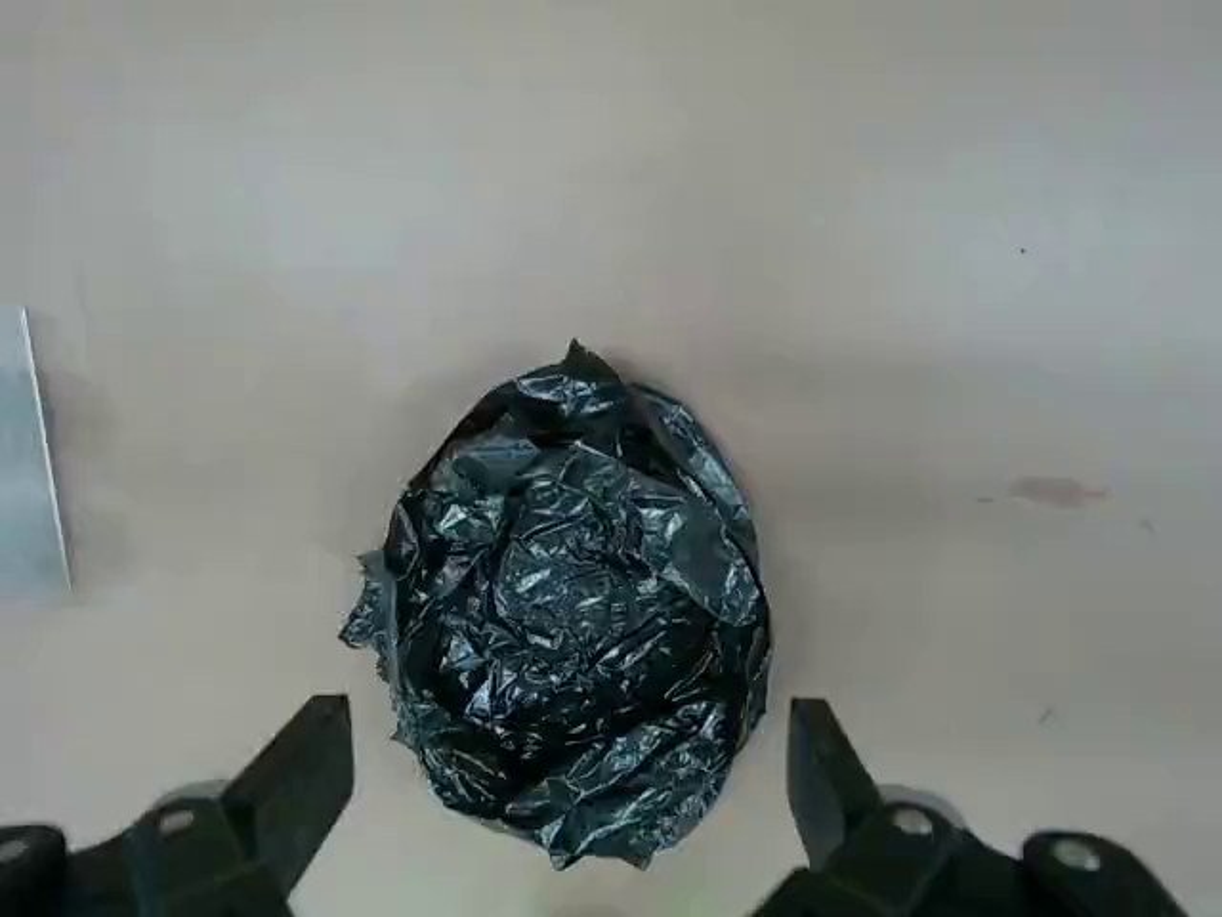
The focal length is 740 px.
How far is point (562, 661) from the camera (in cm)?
61.4
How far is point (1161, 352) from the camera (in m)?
0.57
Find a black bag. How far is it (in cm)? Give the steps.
Location: (562, 610)
Edge pixels: (463, 810), (692, 415)
Apparent size = √((692 - 463)² + (810 - 415)²) = 457 px
Real size ≈ 36.1 cm
Distance = focal length · real size / apparent size = 740 · 36.1 / 457 = 58.5 cm
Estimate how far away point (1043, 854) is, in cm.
9.1
